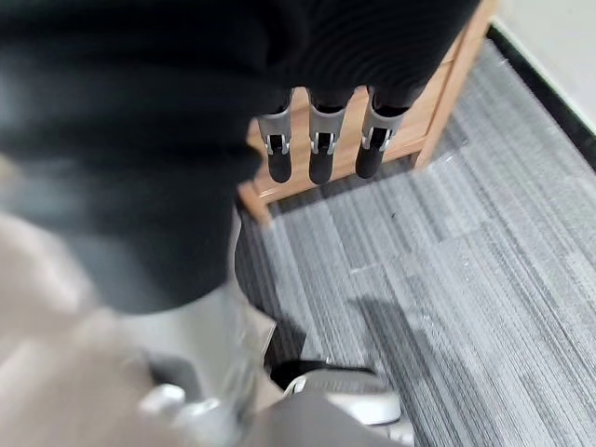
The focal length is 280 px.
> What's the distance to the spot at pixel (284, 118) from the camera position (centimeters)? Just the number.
12.0
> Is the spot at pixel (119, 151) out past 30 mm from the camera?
yes
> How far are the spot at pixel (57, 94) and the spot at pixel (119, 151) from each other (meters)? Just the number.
0.011
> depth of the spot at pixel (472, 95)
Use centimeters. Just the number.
61.5
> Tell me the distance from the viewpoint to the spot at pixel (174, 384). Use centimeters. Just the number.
8.0
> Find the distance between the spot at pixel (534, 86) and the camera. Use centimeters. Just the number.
57.0
